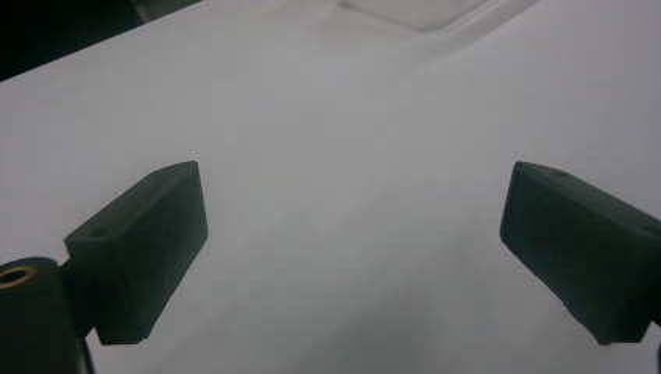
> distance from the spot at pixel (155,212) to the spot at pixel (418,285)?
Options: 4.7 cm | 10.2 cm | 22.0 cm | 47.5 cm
10.2 cm
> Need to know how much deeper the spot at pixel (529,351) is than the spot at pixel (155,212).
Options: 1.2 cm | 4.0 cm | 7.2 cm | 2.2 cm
4.0 cm
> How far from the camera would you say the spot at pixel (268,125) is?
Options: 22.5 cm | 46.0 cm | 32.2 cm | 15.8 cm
22.5 cm
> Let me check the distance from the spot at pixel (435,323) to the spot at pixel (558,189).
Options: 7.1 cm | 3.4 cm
7.1 cm
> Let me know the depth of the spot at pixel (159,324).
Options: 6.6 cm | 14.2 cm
14.2 cm
